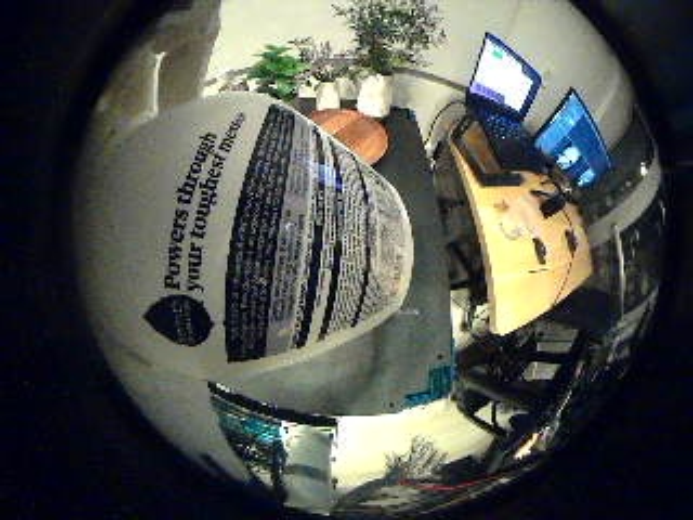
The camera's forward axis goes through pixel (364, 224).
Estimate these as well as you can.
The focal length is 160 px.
[request] Along the camera's viewing axis, how much farther is the spot at x=486, y=187 than the spot at x=438, y=228? Roughly is fine. Spell it out.
[reply] four inches
[request] Relative to the camera, is the spot at x=360, y=345 farther off than the spot at x=406, y=172?
[reply] no
[request] How far away does the spot at x=323, y=96 sit from the point where this was shot? Roughly is fine. Spell it out.
[reply] fifteen inches
[request] Can you measure the spot at x=360, y=345 to the spot at x=438, y=228? Roughly is fine. Spell it out.
[reply] eleven inches
[request] How much distance separates the camera from the spot at x=436, y=235? Roughly is fine. Spell it out.
[reply] thirteen inches
[request] Please report the distance between the lens and the spot at x=334, y=358. Roughly is fine. Spell it out.
[reply] nine inches
